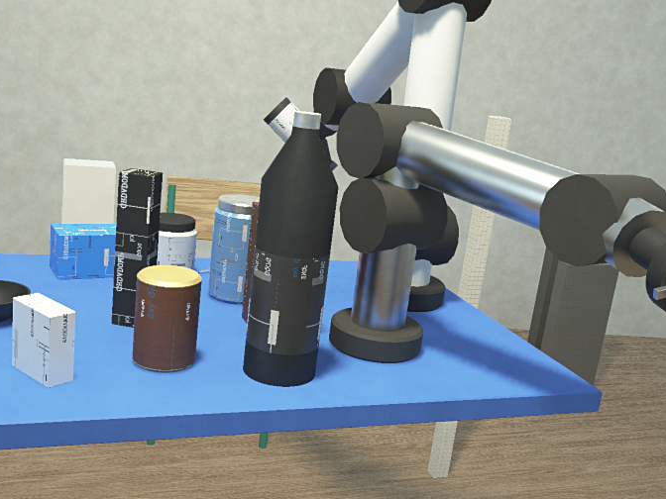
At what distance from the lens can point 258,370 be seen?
857mm

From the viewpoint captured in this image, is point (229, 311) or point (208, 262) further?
point (208, 262)

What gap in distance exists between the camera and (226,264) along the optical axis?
109.2 cm

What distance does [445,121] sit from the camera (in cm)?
114.3

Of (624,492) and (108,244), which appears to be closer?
(108,244)

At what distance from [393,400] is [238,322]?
0.283m

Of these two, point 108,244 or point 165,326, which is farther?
point 108,244

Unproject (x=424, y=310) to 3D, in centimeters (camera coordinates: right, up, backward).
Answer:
(14.6, -9.7, -118.1)

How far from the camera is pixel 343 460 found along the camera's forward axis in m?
2.540

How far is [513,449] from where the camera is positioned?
2.776 metres

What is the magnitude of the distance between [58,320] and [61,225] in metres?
0.426

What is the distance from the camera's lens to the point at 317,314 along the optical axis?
85.5 centimetres

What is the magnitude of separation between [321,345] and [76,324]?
1.057 feet

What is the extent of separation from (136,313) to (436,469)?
6.113 feet

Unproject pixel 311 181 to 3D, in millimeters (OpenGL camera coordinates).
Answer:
(-23, 74, -802)

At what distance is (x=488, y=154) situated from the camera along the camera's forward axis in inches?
33.92

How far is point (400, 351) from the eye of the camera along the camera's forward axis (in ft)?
3.149
